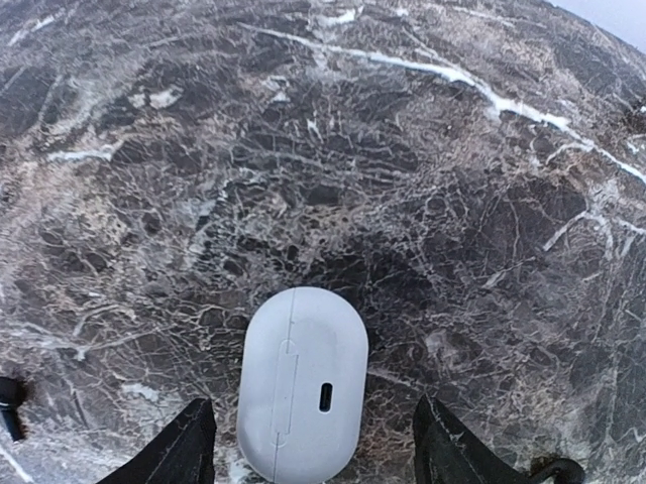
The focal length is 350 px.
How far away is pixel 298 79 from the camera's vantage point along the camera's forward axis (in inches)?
5.97

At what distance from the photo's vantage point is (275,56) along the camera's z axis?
15.5 centimetres

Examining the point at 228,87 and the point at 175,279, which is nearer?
the point at 175,279

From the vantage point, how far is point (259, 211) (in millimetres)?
133

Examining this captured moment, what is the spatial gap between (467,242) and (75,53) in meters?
0.241

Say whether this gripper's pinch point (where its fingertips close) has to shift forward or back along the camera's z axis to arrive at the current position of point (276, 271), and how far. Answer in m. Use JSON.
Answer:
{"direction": "forward", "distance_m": 0.034}

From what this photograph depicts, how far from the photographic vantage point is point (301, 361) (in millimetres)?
97

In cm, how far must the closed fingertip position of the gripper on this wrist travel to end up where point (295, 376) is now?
1.4

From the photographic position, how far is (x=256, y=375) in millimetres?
97

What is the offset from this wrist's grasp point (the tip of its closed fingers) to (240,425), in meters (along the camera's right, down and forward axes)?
(-0.023, 0.004, 0.002)

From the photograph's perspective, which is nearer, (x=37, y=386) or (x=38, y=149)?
(x=37, y=386)

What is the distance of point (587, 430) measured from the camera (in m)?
0.113

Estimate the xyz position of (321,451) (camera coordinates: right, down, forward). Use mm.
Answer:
(2, 63, 91)

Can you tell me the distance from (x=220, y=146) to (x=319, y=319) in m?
0.085

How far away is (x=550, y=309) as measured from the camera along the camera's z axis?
128 mm

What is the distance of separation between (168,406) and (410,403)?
91 mm

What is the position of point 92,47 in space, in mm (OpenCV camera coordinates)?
(-133, -118, 156)

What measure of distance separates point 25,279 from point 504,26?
31.1 centimetres

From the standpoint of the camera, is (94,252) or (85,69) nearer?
(94,252)

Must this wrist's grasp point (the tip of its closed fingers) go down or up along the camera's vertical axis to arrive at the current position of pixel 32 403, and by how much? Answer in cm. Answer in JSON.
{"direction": "down", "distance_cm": 1.9}

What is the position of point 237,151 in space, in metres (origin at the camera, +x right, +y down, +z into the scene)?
(-0.032, -0.038, 0.140)

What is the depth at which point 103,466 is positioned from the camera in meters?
0.102

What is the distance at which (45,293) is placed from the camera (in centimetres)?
11.9

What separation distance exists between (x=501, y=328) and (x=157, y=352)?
136 millimetres

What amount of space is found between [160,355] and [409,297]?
0.097 m
